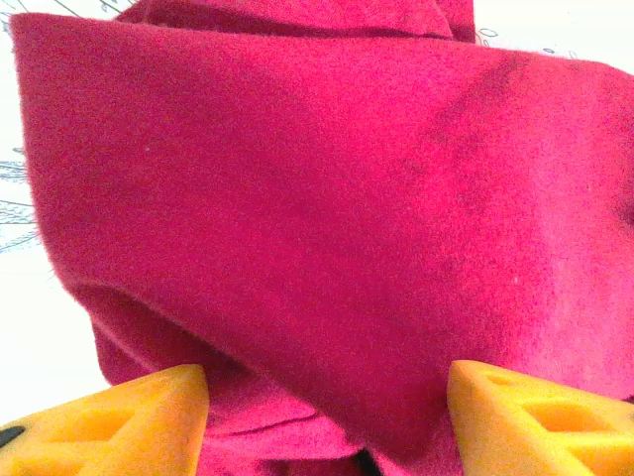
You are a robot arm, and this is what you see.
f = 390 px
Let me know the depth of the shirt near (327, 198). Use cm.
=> approximately 11.9 cm
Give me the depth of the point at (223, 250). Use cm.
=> approximately 9.7 cm
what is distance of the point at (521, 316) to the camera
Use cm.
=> approximately 11.9 cm
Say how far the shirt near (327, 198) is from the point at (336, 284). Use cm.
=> approximately 2.7 cm
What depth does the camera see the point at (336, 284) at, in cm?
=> approximately 10.9 cm
